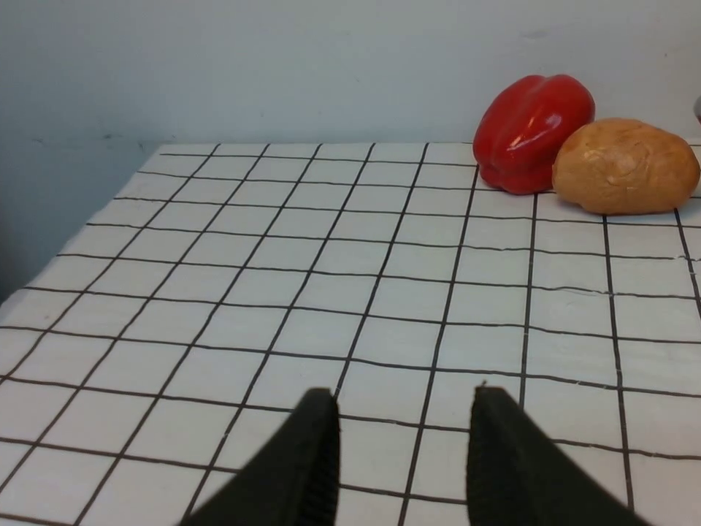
From the lens, the spot at (550, 368) is about 333 millimeters away.
Of the spot at (145, 283) and the spot at (688, 362), the one with the larger depth is the spot at (145, 283).
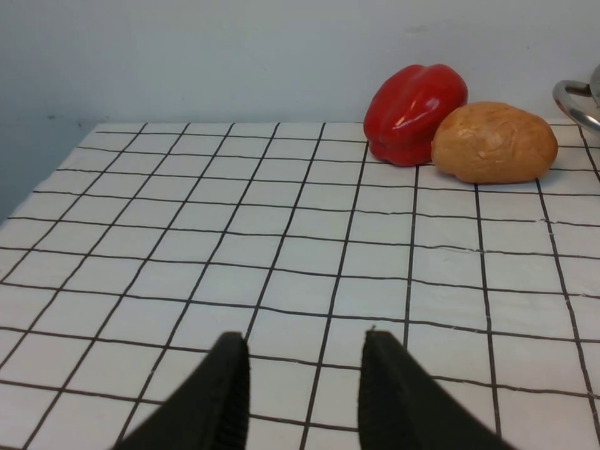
From the lens, the red pepper at (412, 113) is about 464 millimeters away.
Of the spot at (562, 294) and the spot at (554, 421), the one with the larger depth is the spot at (562, 294).
